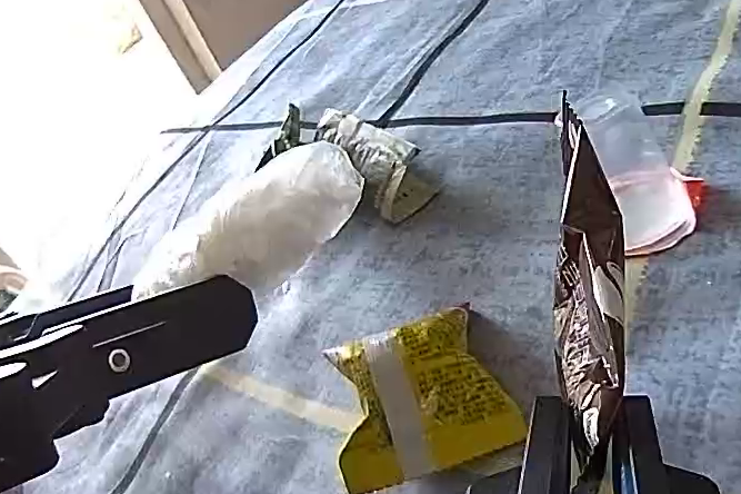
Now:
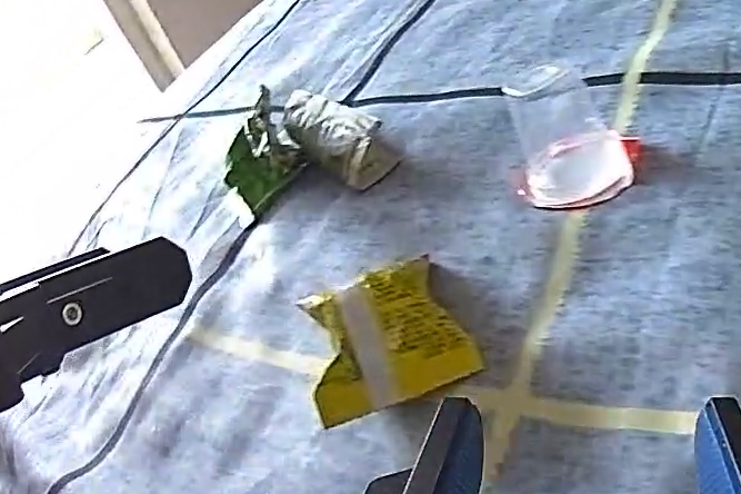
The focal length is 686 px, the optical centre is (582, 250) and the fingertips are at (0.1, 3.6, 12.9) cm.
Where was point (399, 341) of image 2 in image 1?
[434, 405]
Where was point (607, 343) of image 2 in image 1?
[667, 417]
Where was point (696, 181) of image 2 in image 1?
out of view
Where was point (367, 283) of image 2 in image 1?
[400, 338]
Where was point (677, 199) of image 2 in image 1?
out of view
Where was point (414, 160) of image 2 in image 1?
[455, 192]
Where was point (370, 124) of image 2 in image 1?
[407, 150]
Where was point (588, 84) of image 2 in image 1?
[645, 113]
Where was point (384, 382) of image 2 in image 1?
[417, 449]
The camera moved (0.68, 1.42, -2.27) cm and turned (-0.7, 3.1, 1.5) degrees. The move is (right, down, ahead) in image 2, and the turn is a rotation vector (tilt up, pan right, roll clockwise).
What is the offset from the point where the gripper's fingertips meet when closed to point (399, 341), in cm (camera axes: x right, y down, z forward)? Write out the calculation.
In image 1: (434, 405)
Lens distortion: small
With the camera's turn undone = (434, 405) rotated by (0.7, -3.1, -1.5) degrees = (399, 403)
Parallax in y = 403 - 341 = 62 px
Pixels from centre = 403 - 250 = 153 px
Depth = (focal length · move down - pixels from centre · move ahead) / parallax = (686 · 1.42 - 153 · (-2.27)) / 62 = (974.12 - (-347.31)) / 62 = 1321.43 / 62 = 21.3 cm
Right of the camera ≈ -5.9 cm
Down from the camera ≈ 2.9 cm
From the fingertips = (right, down, depth) - fingertips = (-5.9, 2.9, 21.3) - (0.1, 3.6, 12.9) = (-6.0, -0.7, 8.4) cm
Would the fingertips close on that exact spot? no
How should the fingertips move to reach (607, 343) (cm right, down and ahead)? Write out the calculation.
In image 1: (667, 417)
Lens distortion: too large to triangulate
Depth by eye ≈ 19.9 cm
Right of the camera = (x - centre x) · depth / focal length = (607 - 582) · 19.9 / 686 = 0.7 cm
Down from the camera = (y - centre y) · depth / focal length = (343 - 250) · 19.9 / 686 = 2.7 cm
From the fingertips = (right, down, depth) - fingertips = (0.7, 2.7, 19.9) - (0.1, 3.6, 12.9) = (0.6, -0.9, 7.0) cm
Would the fingertips close on that exact spot? no
